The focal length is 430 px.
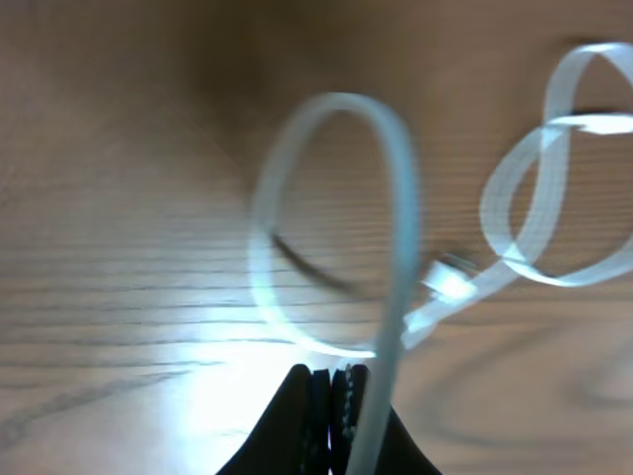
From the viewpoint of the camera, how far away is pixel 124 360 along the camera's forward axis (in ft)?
0.622

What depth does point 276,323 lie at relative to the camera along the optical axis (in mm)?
201

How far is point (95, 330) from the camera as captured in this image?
0.184 m

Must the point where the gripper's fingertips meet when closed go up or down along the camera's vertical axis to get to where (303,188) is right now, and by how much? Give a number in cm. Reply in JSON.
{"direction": "up", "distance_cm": 5.6}

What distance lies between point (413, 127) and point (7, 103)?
164 mm

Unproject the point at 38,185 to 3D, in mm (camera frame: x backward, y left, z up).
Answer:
(-170, 108, 20)

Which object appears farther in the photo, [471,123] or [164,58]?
[471,123]

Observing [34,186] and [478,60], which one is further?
[478,60]

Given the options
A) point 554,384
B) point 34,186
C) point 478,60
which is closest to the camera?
point 34,186

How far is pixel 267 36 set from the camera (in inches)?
6.94

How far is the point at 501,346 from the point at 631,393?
0.343 ft

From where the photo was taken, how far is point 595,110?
0.704ft

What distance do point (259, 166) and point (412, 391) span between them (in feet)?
0.457

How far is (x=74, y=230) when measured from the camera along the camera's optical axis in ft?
0.575

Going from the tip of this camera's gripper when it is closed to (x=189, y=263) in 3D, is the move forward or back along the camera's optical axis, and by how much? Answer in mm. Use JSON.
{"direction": "forward", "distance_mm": 92}

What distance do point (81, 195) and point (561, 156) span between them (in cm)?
22.6

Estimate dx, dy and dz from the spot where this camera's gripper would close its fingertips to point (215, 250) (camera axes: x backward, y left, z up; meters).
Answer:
(-0.093, 0.046, 0.028)

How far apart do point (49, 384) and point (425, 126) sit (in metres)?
0.201

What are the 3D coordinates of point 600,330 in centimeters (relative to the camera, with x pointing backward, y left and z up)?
(-24.2, -16.5, -5.4)

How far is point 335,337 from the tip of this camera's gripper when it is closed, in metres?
0.114

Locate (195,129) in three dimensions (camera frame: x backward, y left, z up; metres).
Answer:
(-0.177, 0.049, 0.044)

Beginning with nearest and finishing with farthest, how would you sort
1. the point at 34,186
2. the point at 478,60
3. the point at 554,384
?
the point at 34,186 → the point at 478,60 → the point at 554,384

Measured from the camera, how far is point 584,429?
25.4cm

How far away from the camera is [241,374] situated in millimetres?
202

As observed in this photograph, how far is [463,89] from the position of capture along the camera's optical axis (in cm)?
19.8

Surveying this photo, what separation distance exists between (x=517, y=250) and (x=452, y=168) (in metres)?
0.058
